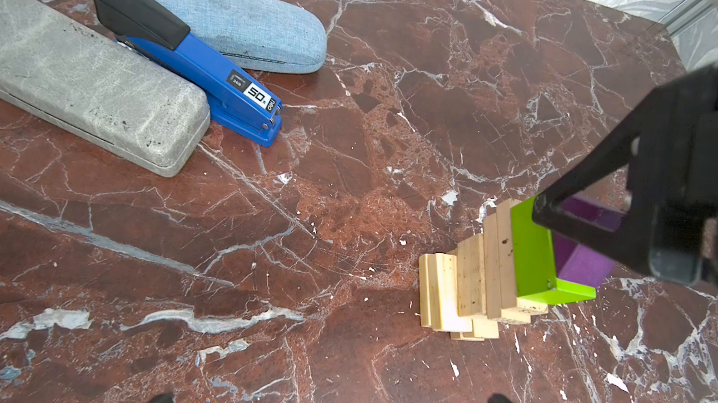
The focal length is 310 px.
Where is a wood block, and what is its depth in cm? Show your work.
Position in the image: (470, 249)
Edges: (469, 237), (472, 316)
Size in pixels = √((472 − 469)² + (316 − 237)²) = 79 px
Actual size ≈ 6.0 cm
Depth = focal length × actual size / size in pixels = 310 × 6.0 / 79 = 23.5 cm
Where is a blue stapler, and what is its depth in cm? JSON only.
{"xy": [246, 107], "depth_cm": 25.1}
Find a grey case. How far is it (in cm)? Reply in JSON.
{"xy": [22, 51], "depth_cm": 21.2}
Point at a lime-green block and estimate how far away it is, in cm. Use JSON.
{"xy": [540, 287], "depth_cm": 18.4}
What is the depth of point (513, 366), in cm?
28.5
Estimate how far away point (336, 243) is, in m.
0.272
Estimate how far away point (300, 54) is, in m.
0.285
